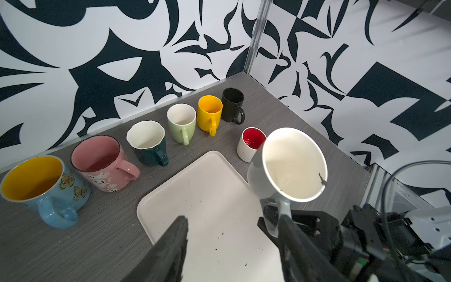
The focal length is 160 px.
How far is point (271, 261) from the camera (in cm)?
38.8
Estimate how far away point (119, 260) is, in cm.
33.5
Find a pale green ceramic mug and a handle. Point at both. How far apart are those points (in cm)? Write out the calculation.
Pale green ceramic mug: pixel (180, 113), depth ≈ 49.2 cm
Handle: pixel (58, 214), depth ≈ 28.7 cm
Difference in the image plane ≈ 25.5 cm
Depth difference = 49.2 − 28.7 = 20.5 cm
Distance = √(difference in the image plane² + depth difference²) = √(25.5² + 20.5²) = 32.7 cm
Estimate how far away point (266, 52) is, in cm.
78.9
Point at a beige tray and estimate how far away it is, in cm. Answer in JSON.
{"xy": [231, 252], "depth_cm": 38.2}
